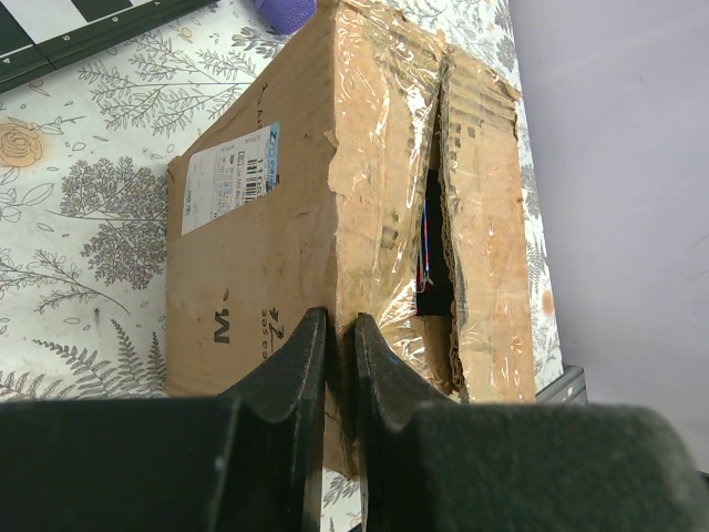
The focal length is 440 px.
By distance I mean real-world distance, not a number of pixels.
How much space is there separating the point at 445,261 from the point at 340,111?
6.8cm

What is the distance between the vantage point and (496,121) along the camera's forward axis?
0.630 feet

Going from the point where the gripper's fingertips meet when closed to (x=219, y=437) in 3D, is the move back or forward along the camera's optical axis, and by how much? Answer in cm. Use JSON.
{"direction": "back", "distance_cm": 11.4}

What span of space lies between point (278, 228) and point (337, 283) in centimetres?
4.4

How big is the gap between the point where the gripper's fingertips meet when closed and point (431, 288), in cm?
3.7

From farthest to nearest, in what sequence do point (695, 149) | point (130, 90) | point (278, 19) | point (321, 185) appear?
1. point (695, 149)
2. point (278, 19)
3. point (130, 90)
4. point (321, 185)

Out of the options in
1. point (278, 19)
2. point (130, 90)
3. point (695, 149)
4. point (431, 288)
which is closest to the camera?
point (431, 288)

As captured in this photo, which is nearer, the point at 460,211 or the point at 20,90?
the point at 460,211

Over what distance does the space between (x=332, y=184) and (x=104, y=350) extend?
222 mm

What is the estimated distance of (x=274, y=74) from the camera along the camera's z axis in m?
0.175

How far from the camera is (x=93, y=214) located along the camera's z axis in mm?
280

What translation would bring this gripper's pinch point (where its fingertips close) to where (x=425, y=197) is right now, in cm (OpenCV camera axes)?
(3.2, -4.6, 1.7)

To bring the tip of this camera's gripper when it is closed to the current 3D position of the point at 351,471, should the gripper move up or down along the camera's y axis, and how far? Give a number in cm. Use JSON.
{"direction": "down", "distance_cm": 4.1}

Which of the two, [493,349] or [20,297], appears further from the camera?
[20,297]

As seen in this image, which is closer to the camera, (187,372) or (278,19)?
(187,372)

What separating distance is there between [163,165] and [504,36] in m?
0.606

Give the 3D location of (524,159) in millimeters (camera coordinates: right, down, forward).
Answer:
(286, -178, 693)

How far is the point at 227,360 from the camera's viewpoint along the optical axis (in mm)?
207

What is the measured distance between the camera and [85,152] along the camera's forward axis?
0.280 metres

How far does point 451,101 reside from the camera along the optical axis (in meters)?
0.171

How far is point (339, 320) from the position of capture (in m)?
0.132

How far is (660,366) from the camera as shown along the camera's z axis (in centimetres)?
65.6

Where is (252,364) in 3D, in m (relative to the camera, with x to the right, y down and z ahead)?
(-0.040, 0.040, 0.184)

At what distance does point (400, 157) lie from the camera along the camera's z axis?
0.153 metres

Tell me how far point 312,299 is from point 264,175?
2.48 inches

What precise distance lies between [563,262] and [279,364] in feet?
2.460

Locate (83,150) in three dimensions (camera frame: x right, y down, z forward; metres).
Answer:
(-0.170, -0.078, 0.279)
